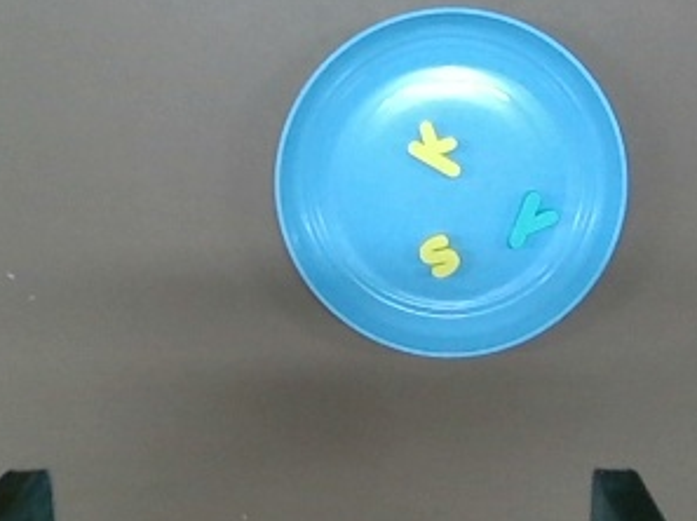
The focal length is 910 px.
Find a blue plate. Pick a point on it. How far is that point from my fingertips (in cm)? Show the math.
Where the fingertips would meet: at (325, 490), depth ≈ 16.4 cm
Blue plate: at (451, 160), depth ≈ 52.8 cm
Forward = object depth - fingertip depth = 52.8 - 16.4 = 36.4 cm
Right of the fingertips ≈ 5.0 cm
Down from the fingertips ≈ -5.4 cm
Total distance = sqrt(forward^2 + right^2 + down^2) = sqrt(36.4^2 + 5.0^2 + (-5.4)^2) = 37.1 cm
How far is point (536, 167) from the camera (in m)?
0.529
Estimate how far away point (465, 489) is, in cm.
55.0
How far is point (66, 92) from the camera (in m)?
0.534
